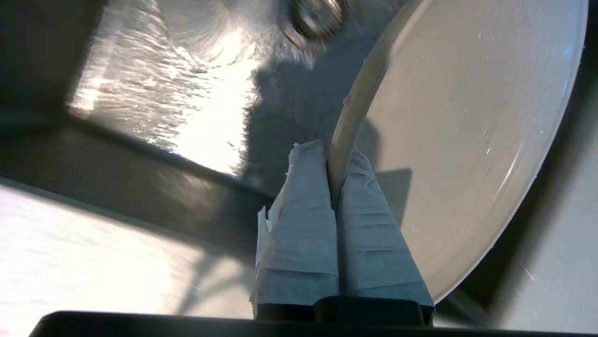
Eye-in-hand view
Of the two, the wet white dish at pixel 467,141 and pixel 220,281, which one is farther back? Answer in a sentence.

Of the wet white dish at pixel 467,141 and pixel 220,281, the one with the larger depth is pixel 220,281.

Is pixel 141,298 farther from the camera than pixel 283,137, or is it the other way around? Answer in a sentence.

Given pixel 141,298 and pixel 283,137, the farther one from the lens is pixel 283,137.

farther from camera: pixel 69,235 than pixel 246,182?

Nope

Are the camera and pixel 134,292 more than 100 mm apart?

Yep

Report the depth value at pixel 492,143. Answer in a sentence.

Seen from the camera, pixel 492,143 lies at a depth of 225 mm.

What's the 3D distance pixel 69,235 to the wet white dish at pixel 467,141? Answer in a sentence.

Taking depth into account, pixel 69,235 and the wet white dish at pixel 467,141 are 295 mm apart.

